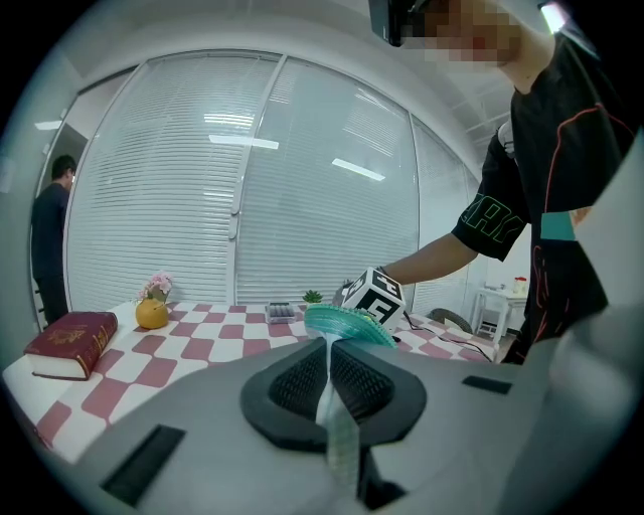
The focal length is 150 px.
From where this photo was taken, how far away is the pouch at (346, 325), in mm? I'd estimate 106 mm.
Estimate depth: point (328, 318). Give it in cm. 11.0 cm, roughly.
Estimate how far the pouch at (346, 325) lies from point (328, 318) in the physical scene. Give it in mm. approx 15 mm
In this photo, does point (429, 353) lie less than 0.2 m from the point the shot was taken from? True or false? false
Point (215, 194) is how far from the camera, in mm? Roughly 512 mm from the viewpoint.
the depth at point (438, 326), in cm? Approximately 46.8 cm.
